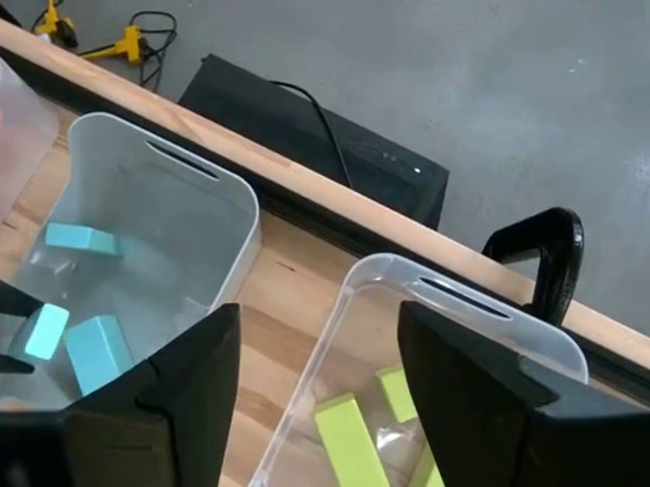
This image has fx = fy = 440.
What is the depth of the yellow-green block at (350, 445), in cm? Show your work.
True size ≈ 3.0 cm
Endpoints: (327, 455), (370, 438)
Size in the image = √((370 − 327)² + (455 − 438)²) = 46 px
Distance = focal length × true size ÷ size in the image = 440 × 3.0 ÷ 46 = 28.7 cm
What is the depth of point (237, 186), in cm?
28.7
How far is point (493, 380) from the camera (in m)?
0.066
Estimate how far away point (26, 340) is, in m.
0.274
